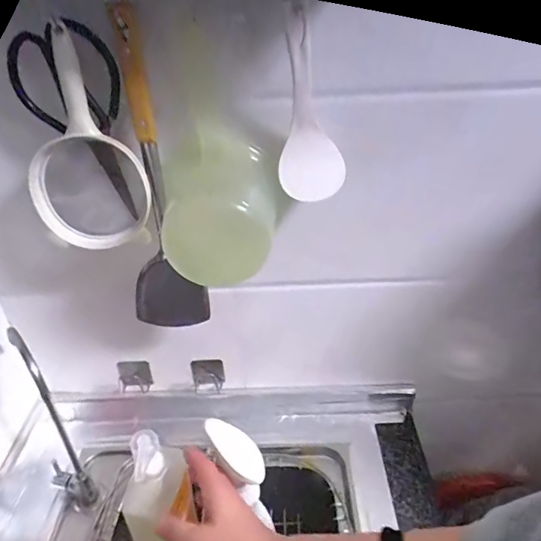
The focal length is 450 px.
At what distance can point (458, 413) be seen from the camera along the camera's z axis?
75.6 cm

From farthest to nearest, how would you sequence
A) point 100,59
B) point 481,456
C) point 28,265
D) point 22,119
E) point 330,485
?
point 481,456 > point 330,485 > point 28,265 > point 22,119 > point 100,59

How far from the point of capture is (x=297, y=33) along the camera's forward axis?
15.65 inches

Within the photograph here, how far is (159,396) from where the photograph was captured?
2.244ft

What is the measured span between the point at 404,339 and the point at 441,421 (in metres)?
0.197

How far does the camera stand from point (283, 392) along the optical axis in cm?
70.7

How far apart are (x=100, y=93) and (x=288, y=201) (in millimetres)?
212

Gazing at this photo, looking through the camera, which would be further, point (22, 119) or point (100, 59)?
point (22, 119)

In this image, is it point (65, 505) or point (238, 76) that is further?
point (65, 505)

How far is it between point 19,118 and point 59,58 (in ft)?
0.283

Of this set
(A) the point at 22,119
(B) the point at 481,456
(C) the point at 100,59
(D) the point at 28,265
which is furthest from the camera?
(B) the point at 481,456

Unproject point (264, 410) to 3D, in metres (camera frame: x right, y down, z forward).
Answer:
(-0.009, 0.222, 0.707)

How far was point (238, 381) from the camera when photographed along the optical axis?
0.693 m

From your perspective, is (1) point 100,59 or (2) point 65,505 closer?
(1) point 100,59

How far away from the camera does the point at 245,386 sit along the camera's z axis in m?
0.699

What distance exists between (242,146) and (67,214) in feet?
0.676

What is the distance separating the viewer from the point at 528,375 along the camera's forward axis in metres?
0.708

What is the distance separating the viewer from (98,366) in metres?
0.659

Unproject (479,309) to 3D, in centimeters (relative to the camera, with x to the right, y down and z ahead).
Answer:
(30.6, 5.6, 65.2)

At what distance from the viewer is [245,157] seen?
18.42 inches

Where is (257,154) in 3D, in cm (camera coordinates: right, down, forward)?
(-1.4, -12.4, 48.0)

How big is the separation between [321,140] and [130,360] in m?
0.422

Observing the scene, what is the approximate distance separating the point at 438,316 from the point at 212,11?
1.622 feet
